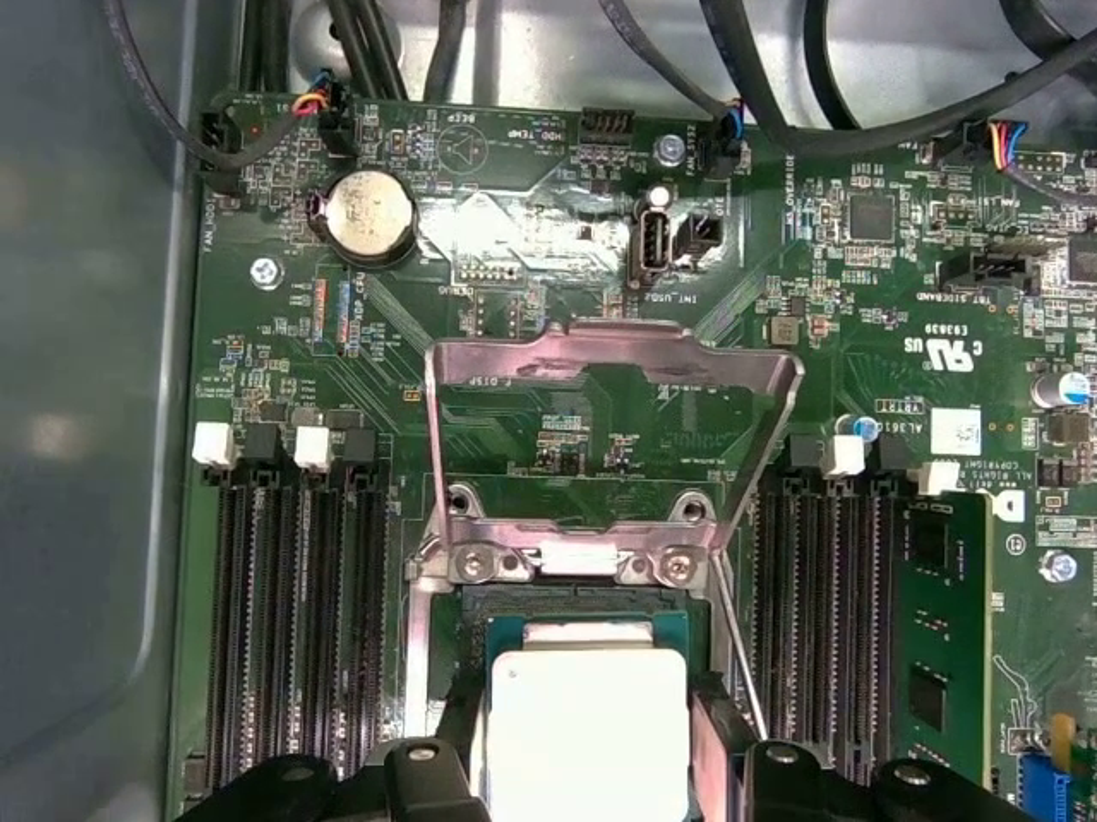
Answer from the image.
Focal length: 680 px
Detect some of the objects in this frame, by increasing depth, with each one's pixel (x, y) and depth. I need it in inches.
- silver screw: [911, 774]; 3.9 in
- silver screw: [782, 754]; 4.1 in
- black cable: [132, 62]; 4.9 in
- black cable: [732, 45]; 4.9 in
- black cable: [696, 93]; 5.2 in
- green motherboard: [912, 560]; 6.1 in
- metal CPU socket bracket: [460, 545]; 6.1 in
- black RAM slot: [367, 521]; 6.1 in
- blue connector: [1044, 790]; 6.2 in
- silver screw: [266, 274]; 6.2 in
- silver screw: [671, 149]; 6.5 in
- silver screw: [1058, 567]; 6.5 in
- black cable: [348, 31]; 6.8 in
- black cable: [384, 59]; 6.8 in
- black cable: [828, 96]; 6.9 in
- black cable: [249, 77]; 6.9 in
- black cable: [273, 62]; 6.9 in
- black cable: [451, 24]; 7.1 in

